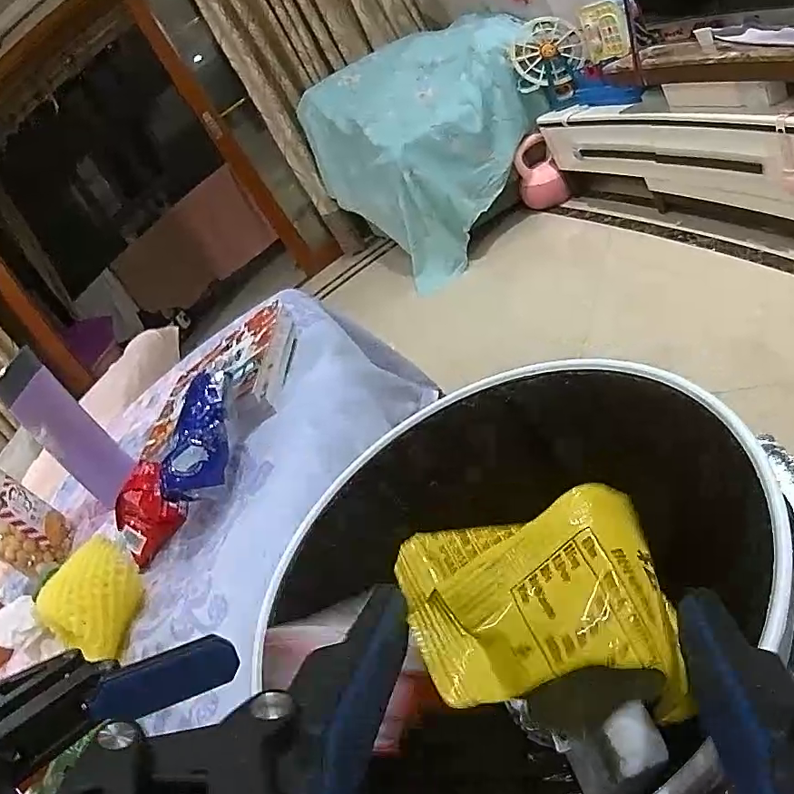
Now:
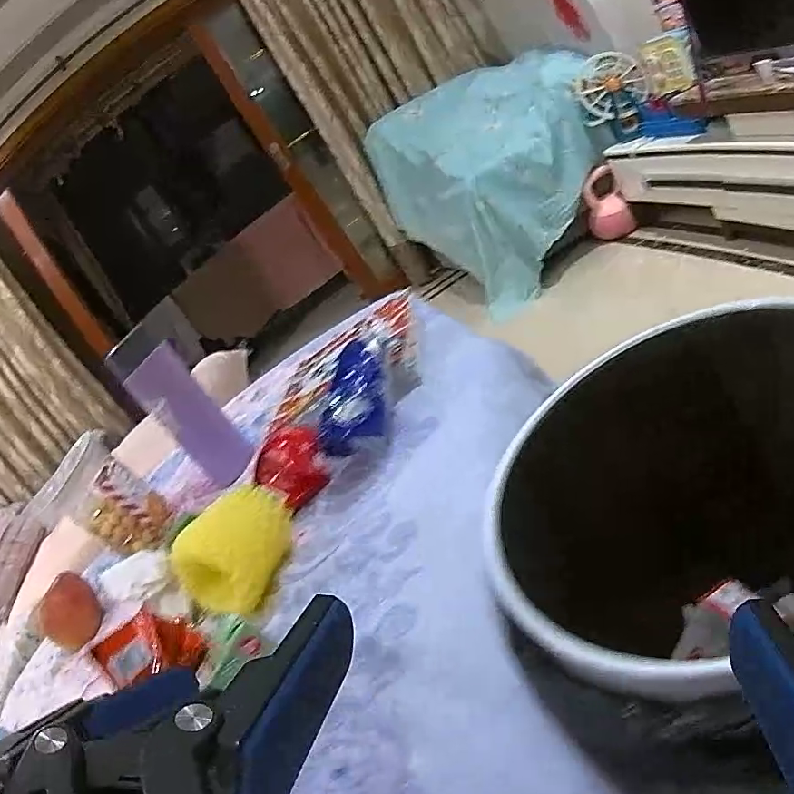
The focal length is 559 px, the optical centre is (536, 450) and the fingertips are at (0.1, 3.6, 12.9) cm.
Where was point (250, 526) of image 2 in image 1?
[99, 584]
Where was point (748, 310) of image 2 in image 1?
[570, 371]
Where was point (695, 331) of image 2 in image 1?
[513, 392]
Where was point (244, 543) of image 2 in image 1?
[94, 601]
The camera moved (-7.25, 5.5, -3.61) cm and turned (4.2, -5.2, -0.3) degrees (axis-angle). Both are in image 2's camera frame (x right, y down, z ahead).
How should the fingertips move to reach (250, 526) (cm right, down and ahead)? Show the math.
Same point in image 1: (99, 584)
Lens distortion: too large to triangulate
Depth ≈ 32.1 cm
Right of the camera ≈ -18.2 cm
Down from the camera ≈ 4.8 cm
Offset = (right, down, depth) - fingertips = (-18.2, 4.8, 32.1) - (0.1, 3.6, 12.9) = (-18.3, 1.2, 19.2) cm
Between the fingers? no
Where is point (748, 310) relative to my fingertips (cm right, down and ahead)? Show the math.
Same point in image 1: (570, 371)
Lens distortion: too large to triangulate
Depth ≈ 26.2 cm
Right of the camera ≈ 10.7 cm
Down from the camera ≈ -7.1 cm
Offset = (right, down, depth) - fingertips = (10.7, -7.1, 26.2) - (0.1, 3.6, 12.9) = (10.6, -10.7, 13.3) cm
Between the fingers? no
